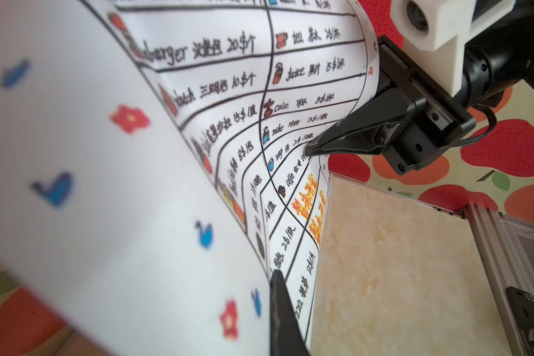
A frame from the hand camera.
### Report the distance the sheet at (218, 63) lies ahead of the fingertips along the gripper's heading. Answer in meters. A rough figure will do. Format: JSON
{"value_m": 0.02}

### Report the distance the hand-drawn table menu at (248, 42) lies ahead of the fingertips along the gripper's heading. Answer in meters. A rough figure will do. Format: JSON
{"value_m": 0.03}

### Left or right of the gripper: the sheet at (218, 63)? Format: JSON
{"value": "left"}

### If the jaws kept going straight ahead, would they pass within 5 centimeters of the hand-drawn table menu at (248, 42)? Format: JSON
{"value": false}

